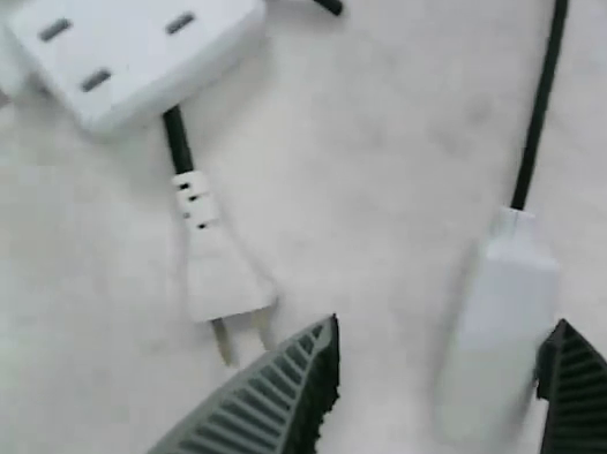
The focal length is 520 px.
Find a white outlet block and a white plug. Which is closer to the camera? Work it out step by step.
White outlet block: pixel (124, 38), depth ≈ 11.1 cm
White plug: pixel (506, 317), depth ≈ 14.5 cm
Compare the depths: 11.1 < 14.5
Closer: white outlet block
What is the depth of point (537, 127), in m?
0.132
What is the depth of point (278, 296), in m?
0.149
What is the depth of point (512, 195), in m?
0.137
